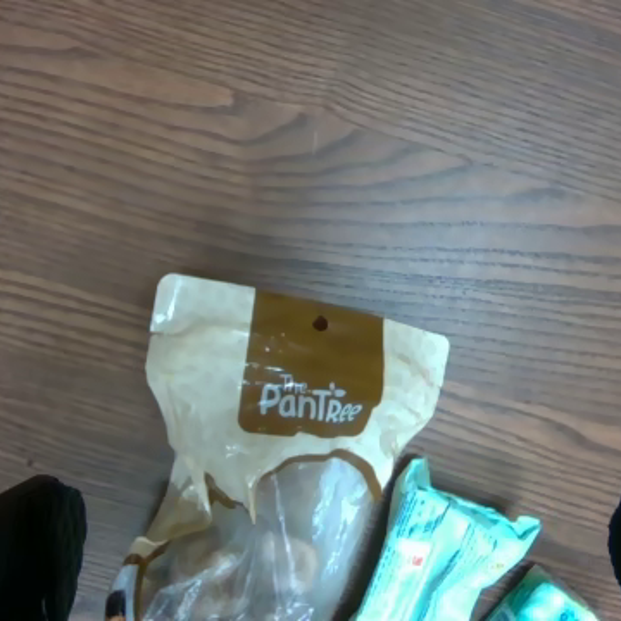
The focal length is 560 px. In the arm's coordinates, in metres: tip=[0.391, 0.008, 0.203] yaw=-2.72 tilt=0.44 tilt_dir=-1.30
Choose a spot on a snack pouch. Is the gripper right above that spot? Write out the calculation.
Snack pouch: pixel (295, 382)
Spot straight below the gripper: (313, 380)
Error right in the picture ~ -0.008 m
Error up in the picture ~ -0.001 m
Picture right, in the arm's axes = (cos(yaw), sin(yaw)) = (cos(-2.72), sin(-2.72)) = (-0.912, -0.409)
Picture up, in the arm's axes = (-sin(yaw), cos(yaw)) = (0.409, -0.912)
Move = error right * picture right + error up * picture up = -0.008 * (-0.912, -0.409) + (-0.001) * (0.409, -0.912) = (0.007, 0.004) m
Target = tip + move = (0.391, 0.008) + (0.007, 0.004) = (0.398, 0.012) m
Length of the move = sqrt(0.007**2 + 0.004**2) = 0.008 m
Lined up (within 0.02 m)? 0.008 < 0.02, so yes
